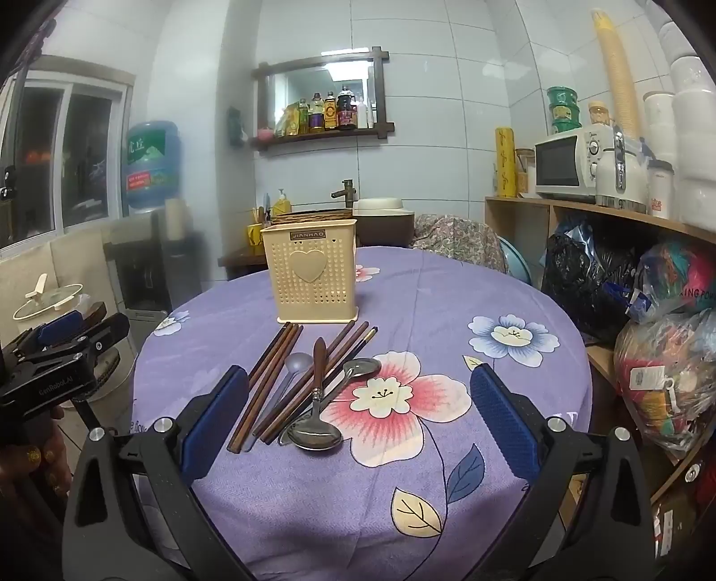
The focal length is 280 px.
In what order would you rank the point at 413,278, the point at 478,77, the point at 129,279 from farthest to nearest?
the point at 478,77
the point at 129,279
the point at 413,278

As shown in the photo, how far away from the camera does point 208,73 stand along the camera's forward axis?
0.842 m

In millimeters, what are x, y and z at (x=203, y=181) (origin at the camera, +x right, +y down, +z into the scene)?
(-694, -477, 1022)

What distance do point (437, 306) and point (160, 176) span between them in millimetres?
1152

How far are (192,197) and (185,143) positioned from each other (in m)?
0.278

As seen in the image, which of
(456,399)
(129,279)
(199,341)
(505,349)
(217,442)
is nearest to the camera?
(217,442)

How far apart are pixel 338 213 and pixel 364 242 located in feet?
0.554

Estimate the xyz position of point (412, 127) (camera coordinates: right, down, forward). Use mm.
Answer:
(283, -854, 1260)

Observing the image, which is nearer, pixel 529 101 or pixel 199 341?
pixel 199 341

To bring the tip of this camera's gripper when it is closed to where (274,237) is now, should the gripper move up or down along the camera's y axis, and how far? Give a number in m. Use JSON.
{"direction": "up", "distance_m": 0.112}

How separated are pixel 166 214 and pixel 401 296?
95.3 cm

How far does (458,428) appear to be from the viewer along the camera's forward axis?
21.1cm

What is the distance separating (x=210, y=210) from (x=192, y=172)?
0.702 ft

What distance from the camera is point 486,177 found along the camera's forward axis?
1.311 meters

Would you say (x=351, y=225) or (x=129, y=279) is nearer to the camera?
(x=351, y=225)

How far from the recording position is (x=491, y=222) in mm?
1368

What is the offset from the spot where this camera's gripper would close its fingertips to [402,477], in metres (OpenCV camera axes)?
(0.031, 0.106, 0.040)

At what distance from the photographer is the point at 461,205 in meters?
1.377

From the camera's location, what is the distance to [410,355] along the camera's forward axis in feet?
1.091

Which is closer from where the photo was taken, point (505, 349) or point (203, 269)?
point (505, 349)

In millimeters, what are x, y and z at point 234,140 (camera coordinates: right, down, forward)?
(-594, -707, 1077)

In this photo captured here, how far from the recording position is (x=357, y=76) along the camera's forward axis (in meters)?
1.186

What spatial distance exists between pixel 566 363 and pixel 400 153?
1322 millimetres

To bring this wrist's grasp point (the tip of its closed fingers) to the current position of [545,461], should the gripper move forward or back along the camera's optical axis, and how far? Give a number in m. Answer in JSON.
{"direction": "back", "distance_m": 0.079}

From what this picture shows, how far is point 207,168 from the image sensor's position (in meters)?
1.002

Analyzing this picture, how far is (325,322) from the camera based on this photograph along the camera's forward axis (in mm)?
430

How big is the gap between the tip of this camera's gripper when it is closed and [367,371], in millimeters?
183
